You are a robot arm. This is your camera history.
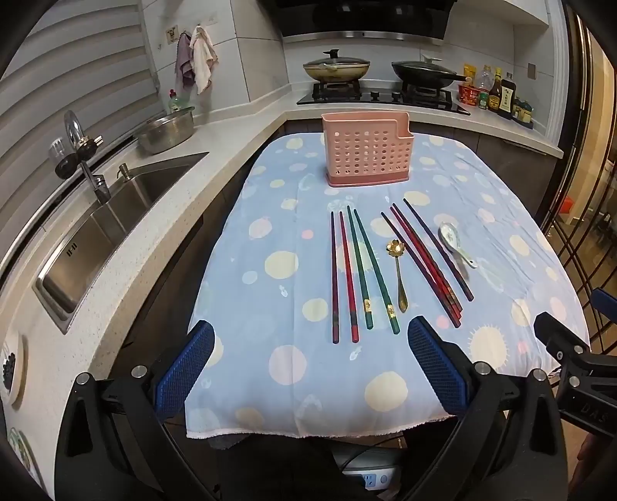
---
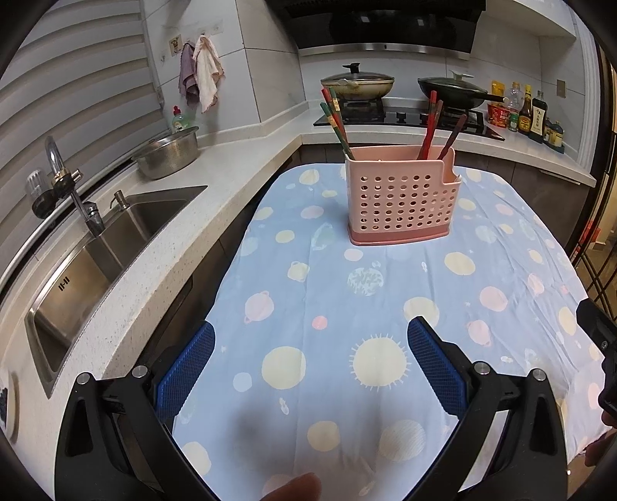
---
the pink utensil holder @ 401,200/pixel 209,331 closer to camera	Pixel 209,331.
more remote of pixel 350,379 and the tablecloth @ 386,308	The tablecloth @ 386,308.
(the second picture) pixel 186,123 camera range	779 millimetres.
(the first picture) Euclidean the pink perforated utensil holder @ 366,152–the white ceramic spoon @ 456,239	234 millimetres.
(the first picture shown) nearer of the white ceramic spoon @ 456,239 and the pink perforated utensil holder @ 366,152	The white ceramic spoon.
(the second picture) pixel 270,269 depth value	362 millimetres.
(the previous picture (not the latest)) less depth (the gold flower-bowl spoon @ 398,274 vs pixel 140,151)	The gold flower-bowl spoon @ 398,274.
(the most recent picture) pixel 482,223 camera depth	377 millimetres.
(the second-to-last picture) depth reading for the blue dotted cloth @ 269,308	303 millimetres.
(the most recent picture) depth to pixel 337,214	448 millimetres.
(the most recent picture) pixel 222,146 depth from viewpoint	810 millimetres.
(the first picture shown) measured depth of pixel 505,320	235 millimetres.
